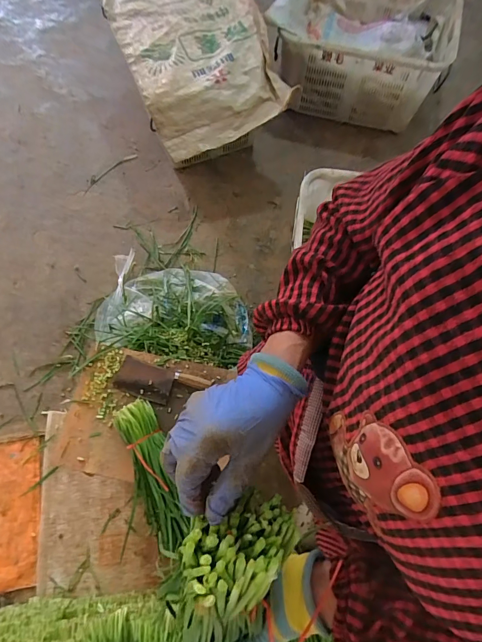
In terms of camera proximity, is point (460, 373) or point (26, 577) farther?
point (26, 577)

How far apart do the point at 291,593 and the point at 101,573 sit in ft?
3.319

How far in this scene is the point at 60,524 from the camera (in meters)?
1.173

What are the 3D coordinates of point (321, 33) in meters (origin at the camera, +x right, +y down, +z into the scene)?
(0.269, -0.958, 1.263)

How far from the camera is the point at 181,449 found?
0.308 m

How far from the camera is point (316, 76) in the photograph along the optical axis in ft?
4.871

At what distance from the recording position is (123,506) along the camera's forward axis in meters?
1.200

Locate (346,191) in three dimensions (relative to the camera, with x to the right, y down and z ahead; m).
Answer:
(0.108, -0.133, 0.386)

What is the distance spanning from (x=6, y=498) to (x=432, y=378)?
1.396m

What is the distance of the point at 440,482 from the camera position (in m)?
0.228

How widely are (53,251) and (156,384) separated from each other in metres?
0.851

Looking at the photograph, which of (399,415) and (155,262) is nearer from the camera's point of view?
(399,415)

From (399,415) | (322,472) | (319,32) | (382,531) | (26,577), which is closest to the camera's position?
(399,415)

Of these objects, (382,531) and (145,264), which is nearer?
(382,531)

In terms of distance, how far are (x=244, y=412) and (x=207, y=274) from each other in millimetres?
1083

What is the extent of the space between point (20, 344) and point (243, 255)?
89.7 cm

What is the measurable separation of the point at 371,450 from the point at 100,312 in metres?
1.204

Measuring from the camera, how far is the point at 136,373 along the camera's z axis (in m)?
1.067

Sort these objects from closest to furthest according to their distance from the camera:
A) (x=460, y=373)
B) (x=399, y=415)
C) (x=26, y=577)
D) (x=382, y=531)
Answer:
1. (x=460, y=373)
2. (x=399, y=415)
3. (x=382, y=531)
4. (x=26, y=577)

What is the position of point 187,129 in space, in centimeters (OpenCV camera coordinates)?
(-18.8, -67.1, 132.8)

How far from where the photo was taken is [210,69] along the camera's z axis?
4.094 ft

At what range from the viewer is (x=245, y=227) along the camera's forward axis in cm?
152.0

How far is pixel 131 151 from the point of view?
175.1cm
